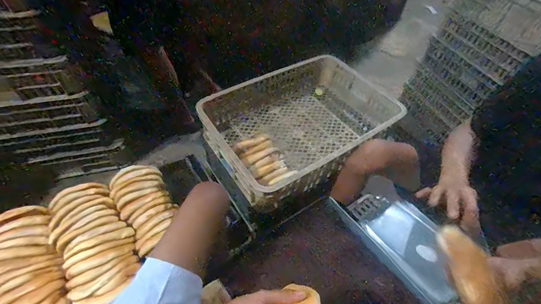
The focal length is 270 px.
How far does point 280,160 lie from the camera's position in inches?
34.00

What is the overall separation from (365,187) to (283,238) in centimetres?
33.1

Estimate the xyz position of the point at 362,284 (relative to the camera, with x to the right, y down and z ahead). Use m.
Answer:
(0.255, 0.368, 0.765)

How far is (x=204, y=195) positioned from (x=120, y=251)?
36.0 centimetres

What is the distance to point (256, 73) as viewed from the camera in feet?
3.333

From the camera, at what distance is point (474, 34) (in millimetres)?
1148

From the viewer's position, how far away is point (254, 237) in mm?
838

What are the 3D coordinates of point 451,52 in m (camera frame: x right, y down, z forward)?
(0.823, -0.451, 1.247)

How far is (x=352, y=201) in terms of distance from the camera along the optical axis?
3.069ft

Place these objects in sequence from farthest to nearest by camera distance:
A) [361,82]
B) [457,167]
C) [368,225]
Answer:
[361,82] → [368,225] → [457,167]

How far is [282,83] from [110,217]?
30.27 inches

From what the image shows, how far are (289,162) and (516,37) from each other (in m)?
0.968

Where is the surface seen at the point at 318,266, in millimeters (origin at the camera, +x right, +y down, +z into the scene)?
(142, 337, 811)

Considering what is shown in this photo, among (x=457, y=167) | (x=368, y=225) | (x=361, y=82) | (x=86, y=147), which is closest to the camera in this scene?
(x=457, y=167)

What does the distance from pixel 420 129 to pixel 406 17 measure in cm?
94.7

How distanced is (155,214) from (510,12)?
1.457m

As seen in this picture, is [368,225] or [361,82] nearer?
[368,225]

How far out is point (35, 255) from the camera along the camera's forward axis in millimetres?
738

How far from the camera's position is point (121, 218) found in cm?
86.0

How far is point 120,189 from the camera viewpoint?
89.9 cm

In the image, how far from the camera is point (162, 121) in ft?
3.305

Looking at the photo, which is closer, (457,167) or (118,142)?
(457,167)
